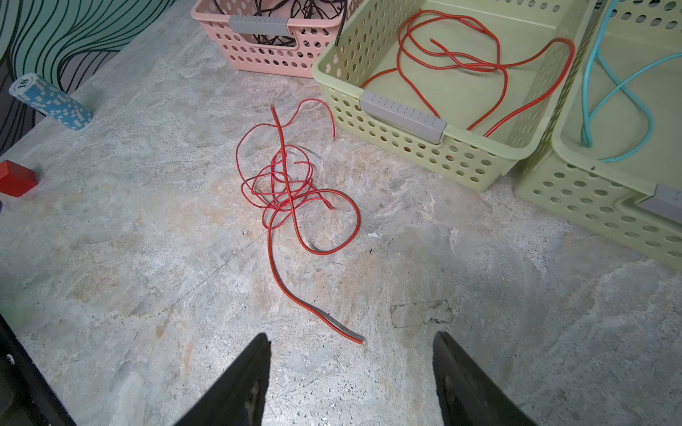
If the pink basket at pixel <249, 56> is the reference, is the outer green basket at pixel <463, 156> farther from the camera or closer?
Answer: closer
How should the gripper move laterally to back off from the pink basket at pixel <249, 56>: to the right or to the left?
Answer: right
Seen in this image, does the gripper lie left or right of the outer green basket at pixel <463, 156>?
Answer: left
